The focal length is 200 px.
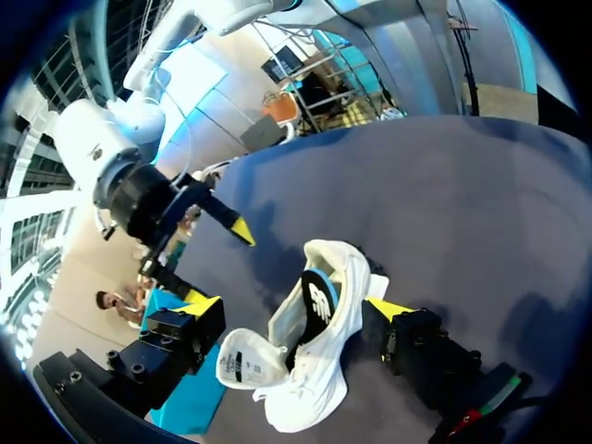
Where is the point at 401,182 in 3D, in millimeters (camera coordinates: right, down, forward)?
(185, -75, 295)

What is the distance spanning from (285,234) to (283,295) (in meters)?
0.134

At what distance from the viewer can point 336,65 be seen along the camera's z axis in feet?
5.637

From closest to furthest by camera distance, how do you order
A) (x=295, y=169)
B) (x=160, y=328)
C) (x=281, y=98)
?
(x=160, y=328)
(x=295, y=169)
(x=281, y=98)

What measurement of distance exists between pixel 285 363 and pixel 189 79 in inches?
79.33

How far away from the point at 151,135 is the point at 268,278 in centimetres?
35.5

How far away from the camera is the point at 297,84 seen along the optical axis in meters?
1.930

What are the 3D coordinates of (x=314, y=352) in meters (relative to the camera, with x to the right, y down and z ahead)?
(0.020, 0.121, 0.159)

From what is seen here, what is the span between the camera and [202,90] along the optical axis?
1.314 m

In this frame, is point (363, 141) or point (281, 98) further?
point (281, 98)

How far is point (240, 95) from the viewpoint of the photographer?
181.2 centimetres

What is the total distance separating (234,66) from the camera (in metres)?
1.685

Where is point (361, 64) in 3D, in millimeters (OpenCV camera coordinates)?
(743, -1807, 1523)

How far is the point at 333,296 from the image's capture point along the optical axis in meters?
0.188

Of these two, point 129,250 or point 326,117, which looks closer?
point 129,250

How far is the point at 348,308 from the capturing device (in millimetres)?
183

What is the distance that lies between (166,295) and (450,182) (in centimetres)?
76.7

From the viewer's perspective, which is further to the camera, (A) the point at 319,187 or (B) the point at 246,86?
(B) the point at 246,86

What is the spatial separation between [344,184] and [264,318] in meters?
0.310

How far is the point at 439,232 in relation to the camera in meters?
0.219

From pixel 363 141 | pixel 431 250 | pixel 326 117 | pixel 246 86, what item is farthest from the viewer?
pixel 326 117

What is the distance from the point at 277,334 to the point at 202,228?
71.9cm

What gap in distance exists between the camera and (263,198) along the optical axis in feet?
1.839
